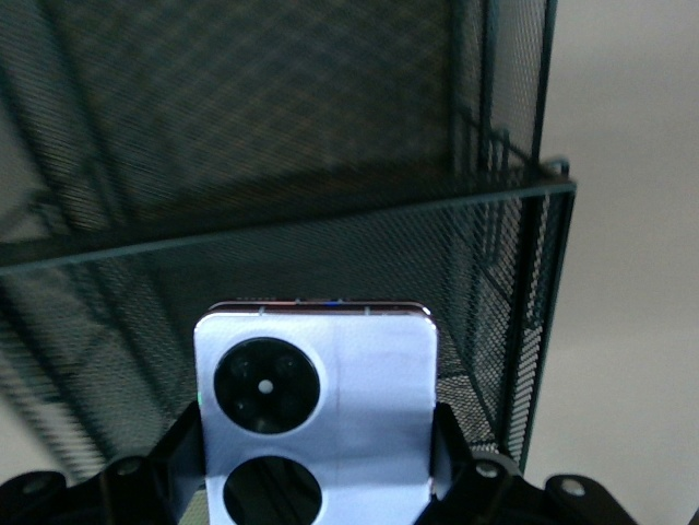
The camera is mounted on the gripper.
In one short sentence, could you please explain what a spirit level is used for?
A spirit level is used to check whether a surface is perfectly horizontal or vertical.

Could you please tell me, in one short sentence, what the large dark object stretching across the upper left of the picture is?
It is a dark wire mesh basket or organizer.

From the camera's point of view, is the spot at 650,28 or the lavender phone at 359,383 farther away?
spot at 650,28

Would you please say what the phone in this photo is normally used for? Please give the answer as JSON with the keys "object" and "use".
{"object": "phone", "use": "making calls, sending messages, taking photos and running apps"}

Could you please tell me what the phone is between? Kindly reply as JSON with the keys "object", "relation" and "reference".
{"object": "phone", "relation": "between", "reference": "the two black gripper fingers"}

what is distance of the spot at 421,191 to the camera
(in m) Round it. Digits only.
0.16

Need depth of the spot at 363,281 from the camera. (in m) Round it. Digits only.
0.35

